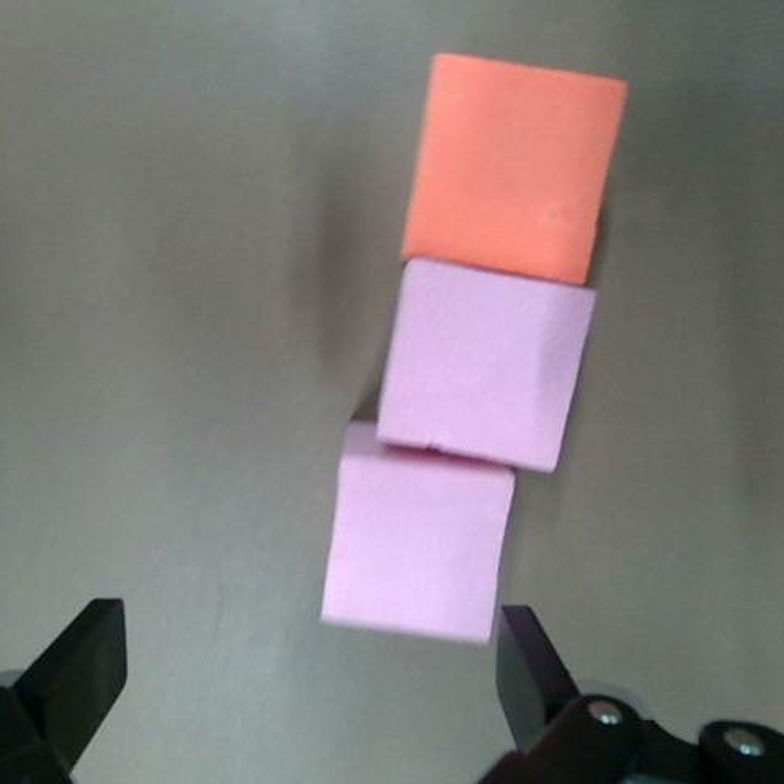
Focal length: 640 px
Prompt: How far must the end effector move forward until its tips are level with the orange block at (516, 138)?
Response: around 1.6 in

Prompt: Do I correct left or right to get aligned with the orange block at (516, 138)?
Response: right

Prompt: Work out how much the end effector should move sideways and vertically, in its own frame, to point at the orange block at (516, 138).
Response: right by 2.4 in; up by 5.5 in

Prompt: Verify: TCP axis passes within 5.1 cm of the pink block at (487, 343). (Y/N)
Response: N

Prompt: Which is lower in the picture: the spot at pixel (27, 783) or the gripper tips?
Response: the spot at pixel (27, 783)

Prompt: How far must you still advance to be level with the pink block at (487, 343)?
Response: around 1.6 in

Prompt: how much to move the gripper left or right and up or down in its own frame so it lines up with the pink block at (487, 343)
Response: right by 2.1 in; up by 3.0 in

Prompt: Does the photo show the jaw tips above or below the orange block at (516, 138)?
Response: below

